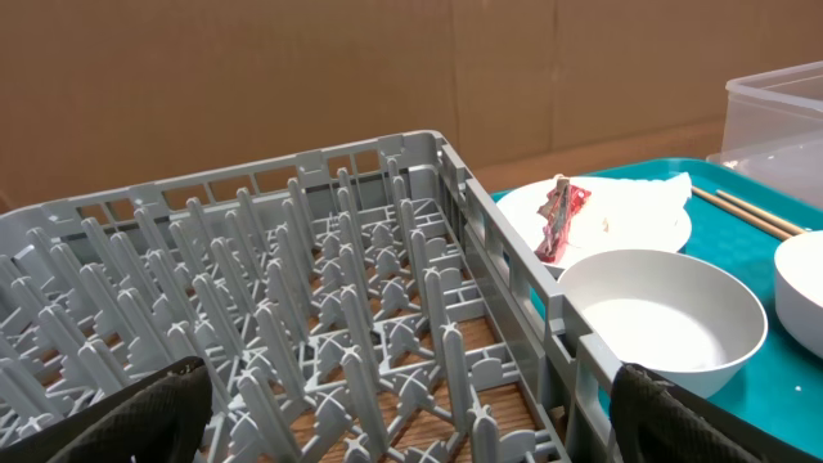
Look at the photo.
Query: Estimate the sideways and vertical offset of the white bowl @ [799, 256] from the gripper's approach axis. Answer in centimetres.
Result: Right 29.2 centimeters, then down 8.1 centimeters.
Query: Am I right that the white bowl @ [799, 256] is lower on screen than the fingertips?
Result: No.
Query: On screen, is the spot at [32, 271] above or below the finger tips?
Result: Above.
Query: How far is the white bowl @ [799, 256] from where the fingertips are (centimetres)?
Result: 36.5 centimeters.
